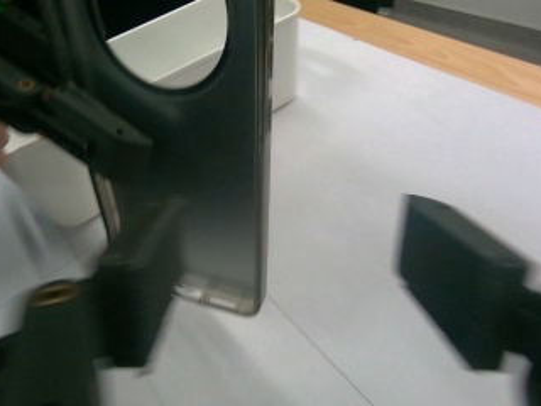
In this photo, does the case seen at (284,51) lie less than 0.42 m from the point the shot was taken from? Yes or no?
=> yes
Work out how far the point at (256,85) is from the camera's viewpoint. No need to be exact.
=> Maybe 0.12 m.
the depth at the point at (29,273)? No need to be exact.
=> That's 0.29 m.
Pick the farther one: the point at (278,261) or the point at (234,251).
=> The point at (278,261) is deeper.
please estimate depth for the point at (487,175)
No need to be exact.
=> I'd estimate 0.30 m.
